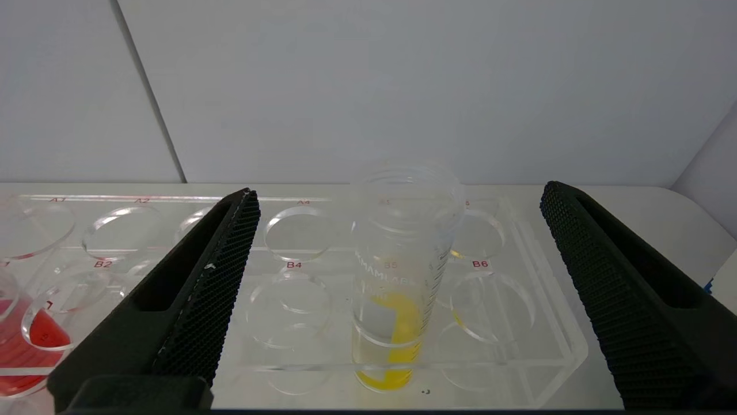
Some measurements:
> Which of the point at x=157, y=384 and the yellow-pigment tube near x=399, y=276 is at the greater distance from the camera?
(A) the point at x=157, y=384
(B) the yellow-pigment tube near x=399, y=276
B
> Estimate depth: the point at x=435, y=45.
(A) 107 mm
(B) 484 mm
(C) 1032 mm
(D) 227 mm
D
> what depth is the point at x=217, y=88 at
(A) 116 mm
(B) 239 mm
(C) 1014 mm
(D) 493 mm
B
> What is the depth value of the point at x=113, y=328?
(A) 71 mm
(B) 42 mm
A
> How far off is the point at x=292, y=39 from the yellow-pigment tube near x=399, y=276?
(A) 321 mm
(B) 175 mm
B
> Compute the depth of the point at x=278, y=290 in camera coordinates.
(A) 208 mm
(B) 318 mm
A
